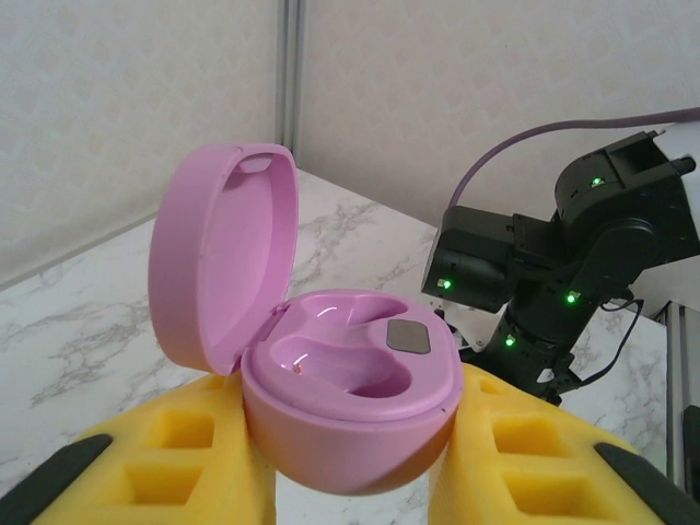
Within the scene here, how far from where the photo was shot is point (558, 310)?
11.67 inches

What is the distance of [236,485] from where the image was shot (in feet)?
0.20

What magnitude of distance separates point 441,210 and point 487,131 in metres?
0.16

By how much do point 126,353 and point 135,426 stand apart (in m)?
0.44

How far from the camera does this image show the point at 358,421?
65 millimetres

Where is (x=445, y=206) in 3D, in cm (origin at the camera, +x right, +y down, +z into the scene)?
(17.7, -10.0, 77.1)

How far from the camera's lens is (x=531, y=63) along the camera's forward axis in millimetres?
593

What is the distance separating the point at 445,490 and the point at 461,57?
68.1 centimetres

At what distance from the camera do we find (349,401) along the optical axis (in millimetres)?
67

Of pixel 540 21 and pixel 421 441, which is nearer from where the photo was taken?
pixel 421 441

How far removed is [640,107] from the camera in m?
0.55

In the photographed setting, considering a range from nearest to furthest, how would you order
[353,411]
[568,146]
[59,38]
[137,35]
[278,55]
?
[353,411] < [59,38] < [137,35] < [568,146] < [278,55]

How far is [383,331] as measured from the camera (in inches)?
3.59

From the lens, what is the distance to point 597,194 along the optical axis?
250 mm

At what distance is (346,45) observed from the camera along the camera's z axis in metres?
0.72

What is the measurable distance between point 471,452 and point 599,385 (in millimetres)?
526

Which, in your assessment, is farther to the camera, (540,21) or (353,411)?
(540,21)

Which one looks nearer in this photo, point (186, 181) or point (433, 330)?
point (186, 181)

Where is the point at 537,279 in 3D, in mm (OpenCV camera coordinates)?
(130, 12, 291)

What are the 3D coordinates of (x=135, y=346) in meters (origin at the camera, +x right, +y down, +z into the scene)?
(-0.228, 0.091, 0.455)

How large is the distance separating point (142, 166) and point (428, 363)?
0.65 m

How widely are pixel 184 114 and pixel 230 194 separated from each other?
631mm

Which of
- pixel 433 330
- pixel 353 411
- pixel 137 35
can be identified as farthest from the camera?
pixel 137 35
